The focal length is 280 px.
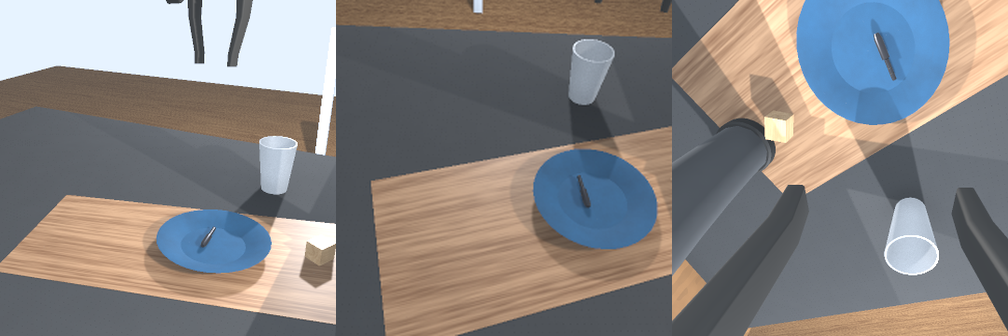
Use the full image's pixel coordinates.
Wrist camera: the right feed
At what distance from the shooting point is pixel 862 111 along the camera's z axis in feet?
1.301

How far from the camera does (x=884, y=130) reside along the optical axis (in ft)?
1.370

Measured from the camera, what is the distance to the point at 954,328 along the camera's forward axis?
194.7cm

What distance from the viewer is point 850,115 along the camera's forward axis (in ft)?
1.312

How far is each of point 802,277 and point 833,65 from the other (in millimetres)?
449

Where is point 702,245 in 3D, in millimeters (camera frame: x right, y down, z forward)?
(-281, 162, 626)

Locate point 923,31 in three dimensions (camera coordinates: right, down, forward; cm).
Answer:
(10.5, -17.1, 33.5)

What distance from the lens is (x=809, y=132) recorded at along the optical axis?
446mm

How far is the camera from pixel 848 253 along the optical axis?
55.7 centimetres

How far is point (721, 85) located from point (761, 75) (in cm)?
6.5

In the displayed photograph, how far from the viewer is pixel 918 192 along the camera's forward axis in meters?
0.458

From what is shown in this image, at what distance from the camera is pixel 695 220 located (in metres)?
0.294

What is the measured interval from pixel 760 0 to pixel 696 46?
0.116 meters
